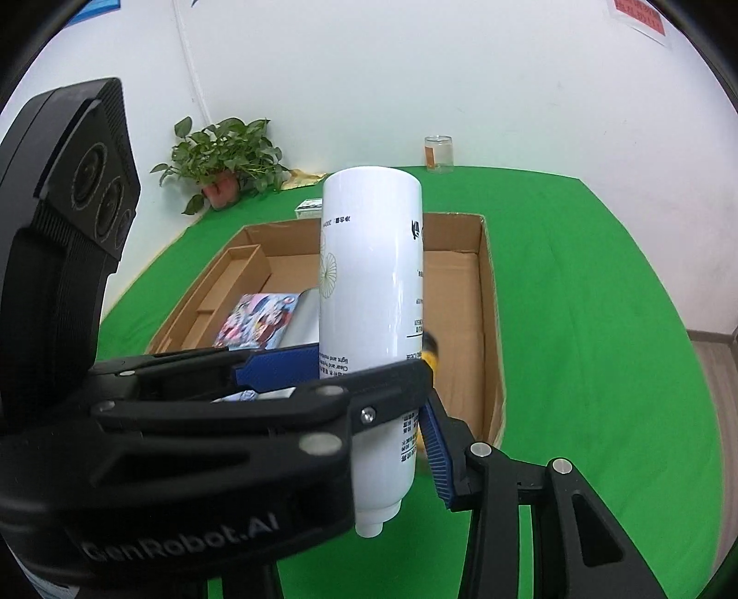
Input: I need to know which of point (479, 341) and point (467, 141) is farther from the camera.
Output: point (467, 141)
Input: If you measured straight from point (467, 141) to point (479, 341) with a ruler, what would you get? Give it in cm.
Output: 67.9
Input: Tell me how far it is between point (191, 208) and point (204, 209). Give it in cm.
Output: 6.4
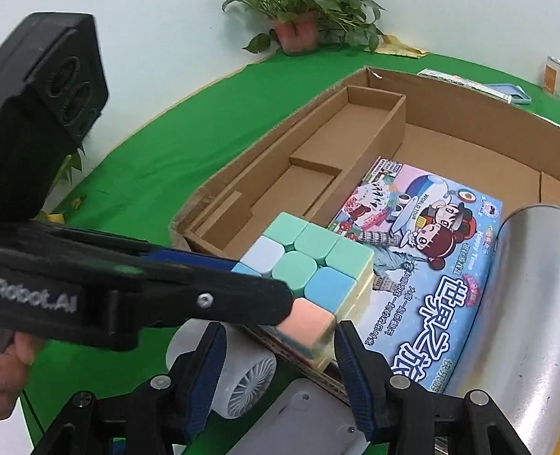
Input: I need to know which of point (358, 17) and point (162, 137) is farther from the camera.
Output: point (358, 17)
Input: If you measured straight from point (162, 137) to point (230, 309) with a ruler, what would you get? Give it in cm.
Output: 51.8
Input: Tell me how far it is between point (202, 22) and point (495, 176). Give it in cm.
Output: 81.5
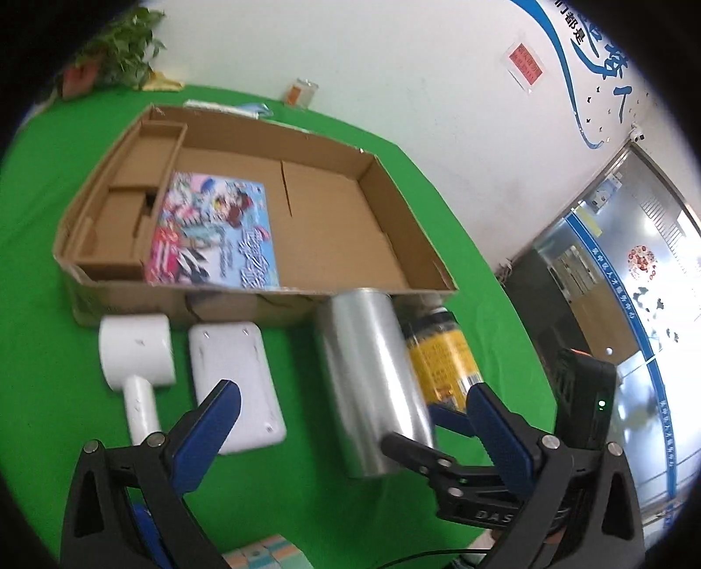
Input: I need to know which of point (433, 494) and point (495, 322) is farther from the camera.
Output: point (495, 322)
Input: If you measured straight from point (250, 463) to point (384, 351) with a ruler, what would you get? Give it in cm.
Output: 14.9
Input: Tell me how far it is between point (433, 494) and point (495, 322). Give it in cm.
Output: 37.9
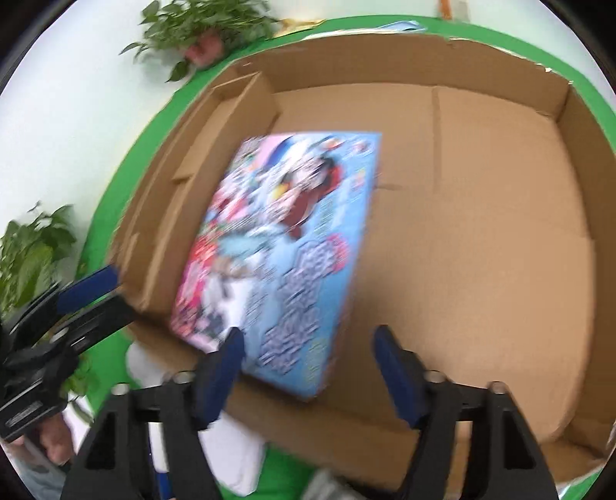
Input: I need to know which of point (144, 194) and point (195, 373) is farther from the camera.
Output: point (144, 194)
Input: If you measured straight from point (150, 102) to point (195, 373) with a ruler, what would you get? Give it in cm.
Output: 88.6
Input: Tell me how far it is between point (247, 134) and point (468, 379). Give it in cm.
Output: 31.2
